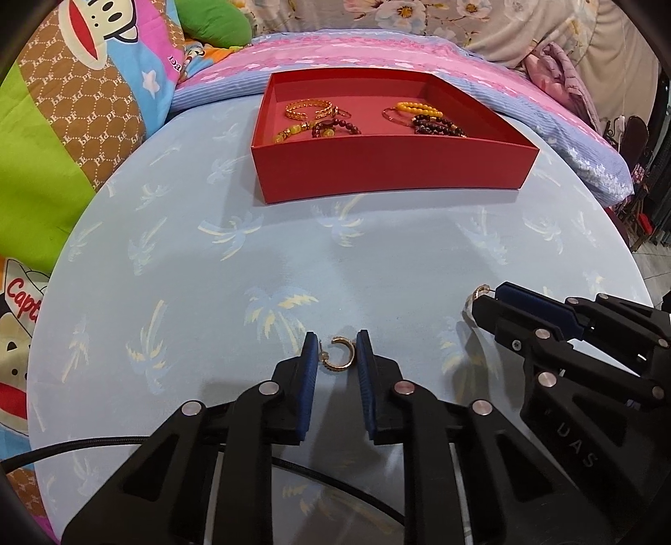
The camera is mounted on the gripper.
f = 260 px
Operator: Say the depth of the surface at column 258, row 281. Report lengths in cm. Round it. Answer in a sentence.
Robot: From where the picture was taken, the surface at column 258, row 281 is about 15 cm away.
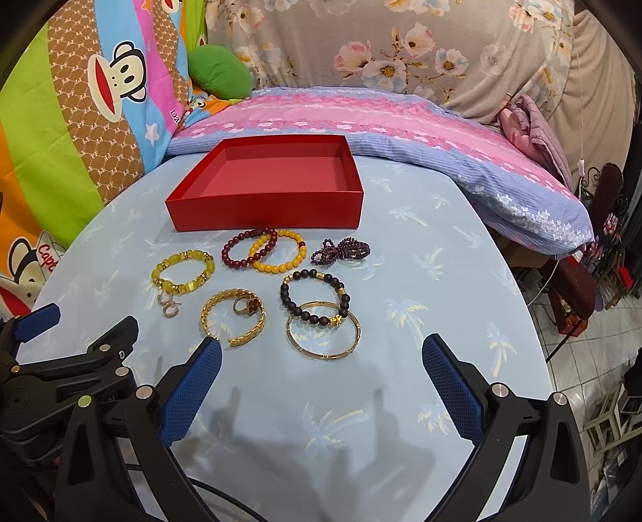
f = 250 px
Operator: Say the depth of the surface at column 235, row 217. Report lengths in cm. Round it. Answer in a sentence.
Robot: From where the picture was taken, the surface at column 235, row 217 is about 28 cm away.
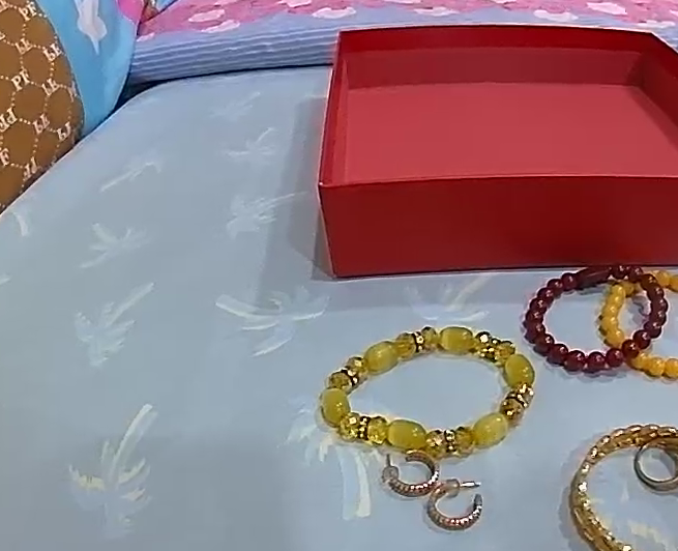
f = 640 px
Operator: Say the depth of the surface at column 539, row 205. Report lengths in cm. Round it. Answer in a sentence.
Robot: From where the picture was taken, the surface at column 539, row 205 is about 26 cm away.
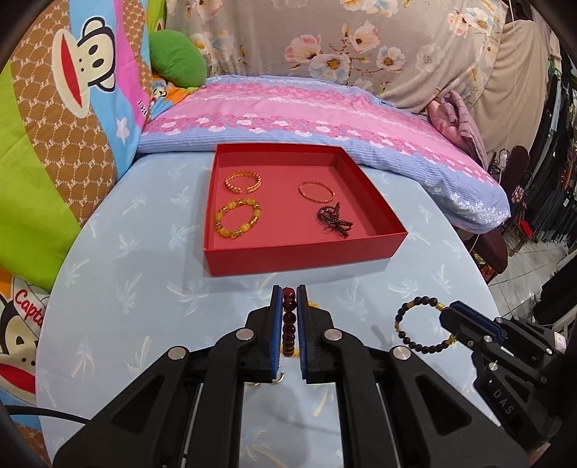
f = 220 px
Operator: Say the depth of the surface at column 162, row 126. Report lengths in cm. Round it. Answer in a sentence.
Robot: From where the picture was taken, the surface at column 162, row 126 is about 44 cm away.
